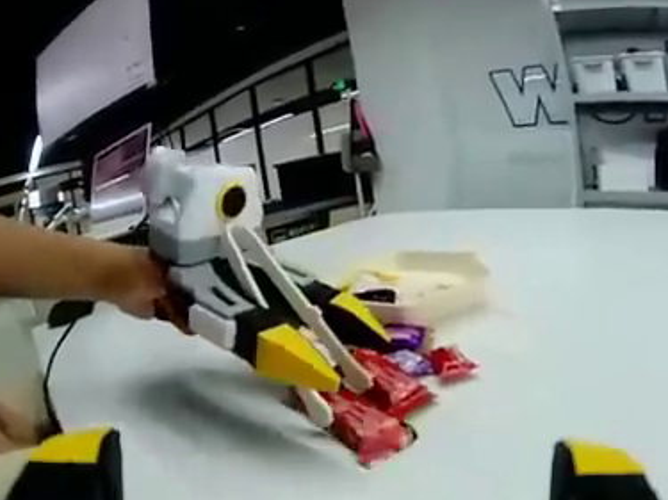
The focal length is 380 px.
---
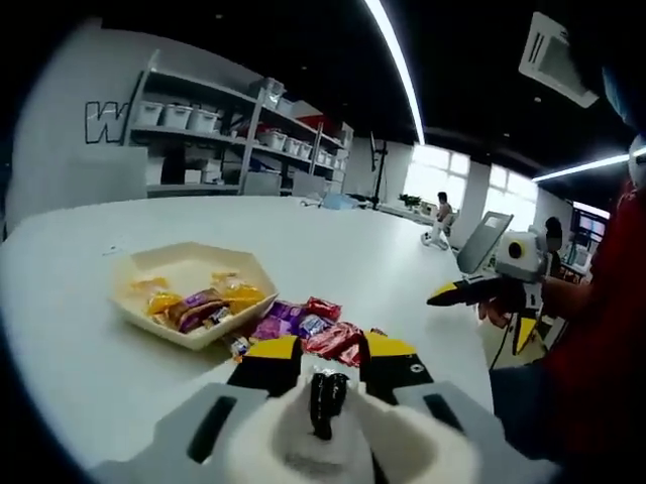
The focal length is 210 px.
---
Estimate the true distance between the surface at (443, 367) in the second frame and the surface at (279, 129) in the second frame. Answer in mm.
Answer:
3811
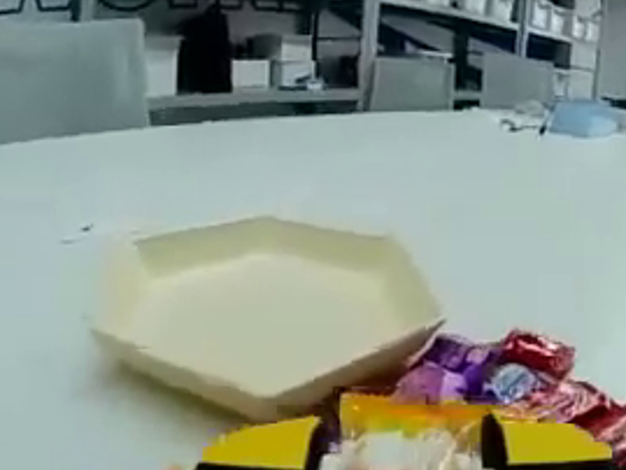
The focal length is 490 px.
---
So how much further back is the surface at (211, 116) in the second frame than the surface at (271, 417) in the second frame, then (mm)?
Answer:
1663
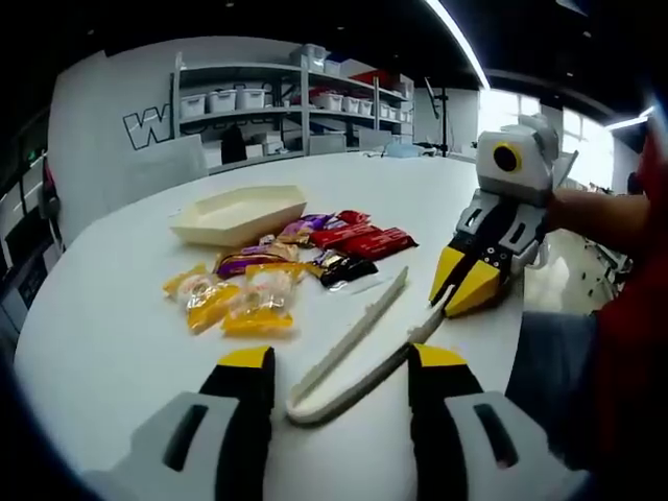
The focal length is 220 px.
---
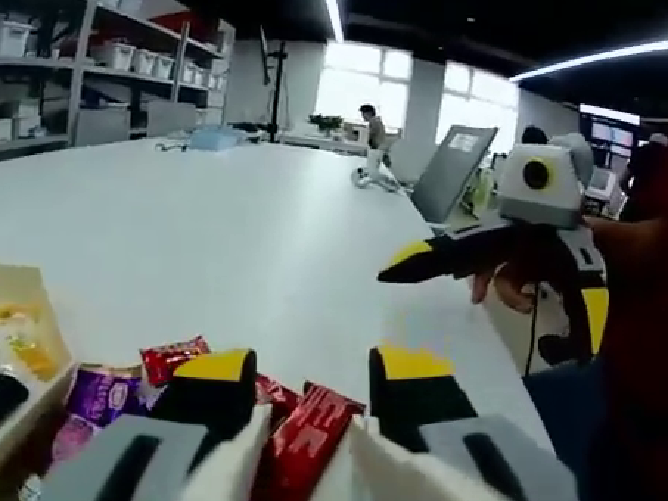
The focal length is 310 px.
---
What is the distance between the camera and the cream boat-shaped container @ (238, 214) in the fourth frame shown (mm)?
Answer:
341
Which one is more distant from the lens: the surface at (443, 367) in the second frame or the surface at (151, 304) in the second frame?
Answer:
surface at (443, 367) in the second frame
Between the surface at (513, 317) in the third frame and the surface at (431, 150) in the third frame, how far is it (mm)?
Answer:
596
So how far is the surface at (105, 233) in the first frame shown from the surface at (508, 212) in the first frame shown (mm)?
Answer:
1092
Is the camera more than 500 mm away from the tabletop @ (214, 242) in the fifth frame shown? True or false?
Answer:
false
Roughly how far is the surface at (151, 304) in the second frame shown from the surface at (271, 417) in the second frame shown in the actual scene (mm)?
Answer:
193
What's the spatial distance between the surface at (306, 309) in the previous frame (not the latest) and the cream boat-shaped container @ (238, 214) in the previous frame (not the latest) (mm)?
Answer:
254
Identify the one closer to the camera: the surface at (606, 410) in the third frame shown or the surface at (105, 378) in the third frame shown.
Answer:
surface at (606, 410) in the third frame shown
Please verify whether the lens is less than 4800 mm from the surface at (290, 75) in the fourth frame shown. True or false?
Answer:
true
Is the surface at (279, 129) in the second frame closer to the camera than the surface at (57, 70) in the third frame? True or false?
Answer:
false
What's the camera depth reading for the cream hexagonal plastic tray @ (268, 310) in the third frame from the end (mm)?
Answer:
322
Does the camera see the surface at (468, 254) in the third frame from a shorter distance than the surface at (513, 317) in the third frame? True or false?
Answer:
false
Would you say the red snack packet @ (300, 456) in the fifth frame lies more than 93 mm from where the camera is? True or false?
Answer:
true
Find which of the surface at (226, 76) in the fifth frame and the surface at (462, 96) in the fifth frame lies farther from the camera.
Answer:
surface at (462, 96) in the fifth frame
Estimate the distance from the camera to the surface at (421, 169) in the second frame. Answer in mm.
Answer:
5033
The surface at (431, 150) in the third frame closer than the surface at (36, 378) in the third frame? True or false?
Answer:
false
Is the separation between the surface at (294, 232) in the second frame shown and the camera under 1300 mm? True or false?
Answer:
true
